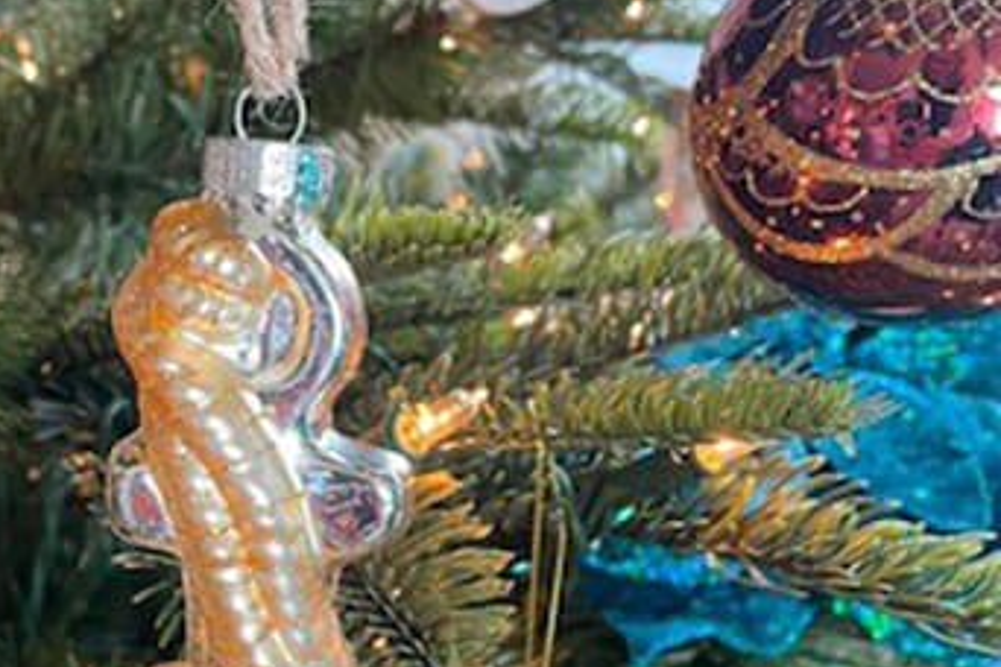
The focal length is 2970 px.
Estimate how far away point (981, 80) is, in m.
0.414
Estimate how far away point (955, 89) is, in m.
0.415
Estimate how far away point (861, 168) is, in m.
0.421
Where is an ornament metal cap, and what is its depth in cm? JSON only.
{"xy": [267, 176], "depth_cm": 36.5}
